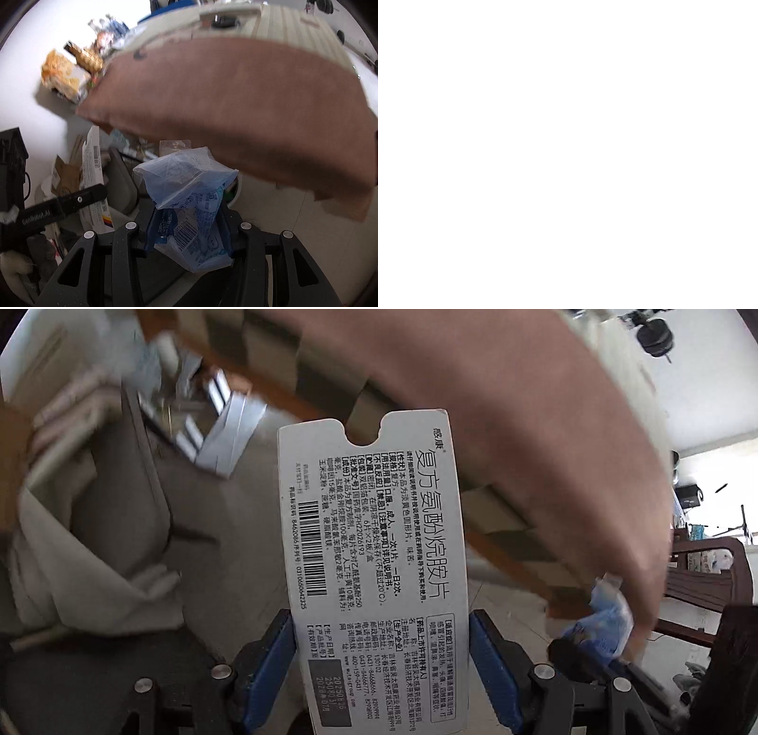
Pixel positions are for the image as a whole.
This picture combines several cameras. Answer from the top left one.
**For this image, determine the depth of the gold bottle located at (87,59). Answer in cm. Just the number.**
41.8

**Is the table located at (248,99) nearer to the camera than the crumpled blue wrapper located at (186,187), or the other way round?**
crumpled blue wrapper

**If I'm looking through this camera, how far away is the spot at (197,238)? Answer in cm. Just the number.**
9.7

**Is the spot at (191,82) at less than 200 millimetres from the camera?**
no

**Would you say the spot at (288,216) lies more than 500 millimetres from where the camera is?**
yes

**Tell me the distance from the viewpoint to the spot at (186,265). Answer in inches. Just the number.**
3.7

